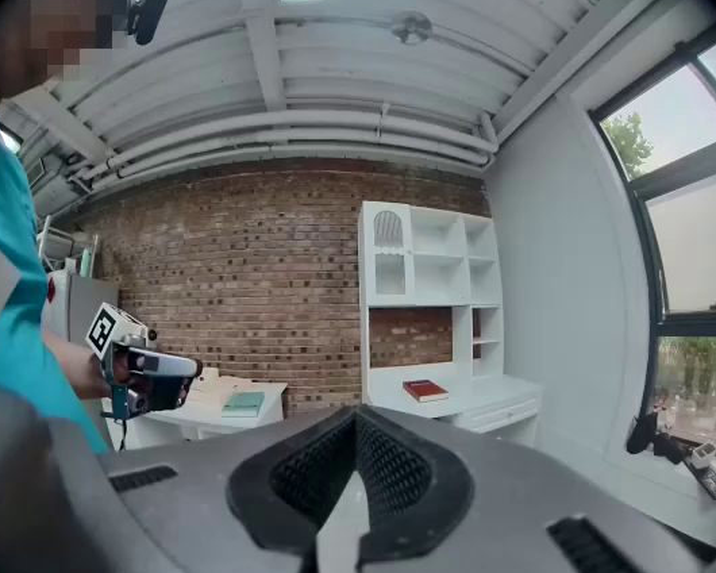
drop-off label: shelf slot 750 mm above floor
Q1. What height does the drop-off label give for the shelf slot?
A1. The label gives 750 mm above the floor.

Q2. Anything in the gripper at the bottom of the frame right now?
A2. No, it doesn't appear to be holding anything.

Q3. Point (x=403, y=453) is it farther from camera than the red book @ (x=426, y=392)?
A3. no

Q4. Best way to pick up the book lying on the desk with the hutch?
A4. Slide it slightly past the desk edge, then grip it across its thickness so the cover stays shut.

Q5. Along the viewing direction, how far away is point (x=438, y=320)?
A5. approx. 153 cm

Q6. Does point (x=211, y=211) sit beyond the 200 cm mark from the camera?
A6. no

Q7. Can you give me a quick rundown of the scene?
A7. It's an indoor room with a brick back wall, a white ceiling with exposed pipes, and a large window on the right. A white desk with a hutch stands against the bricks, and another white table is off to the left. A person in a teal top is at the left edge, with a handheld device that has a black-and-white marker on it.

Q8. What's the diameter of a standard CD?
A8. A standard CD is 120 mm across.

